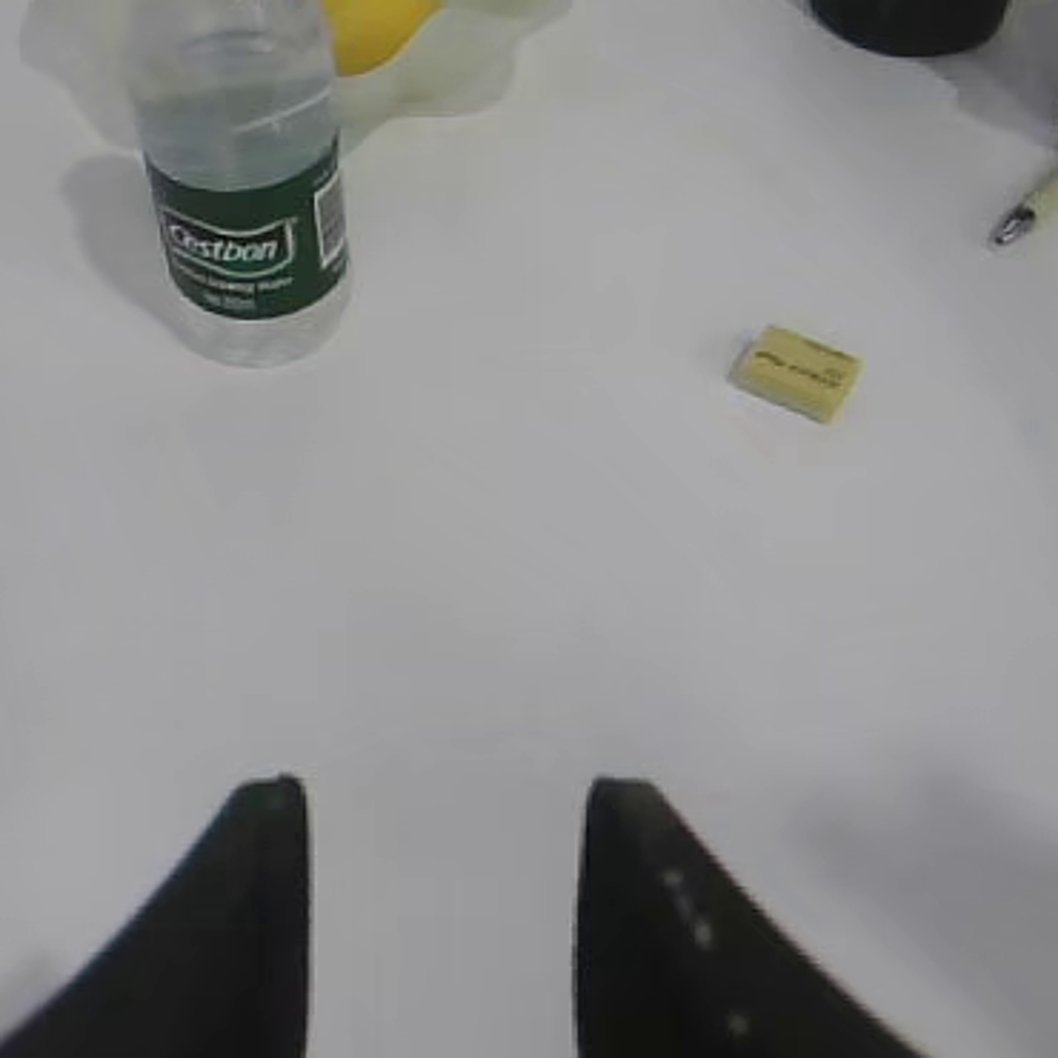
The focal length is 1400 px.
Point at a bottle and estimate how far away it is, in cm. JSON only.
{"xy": [227, 44], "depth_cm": 37.7}
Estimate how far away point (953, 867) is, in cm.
36.0
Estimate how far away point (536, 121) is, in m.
0.539
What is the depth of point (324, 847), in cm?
36.5
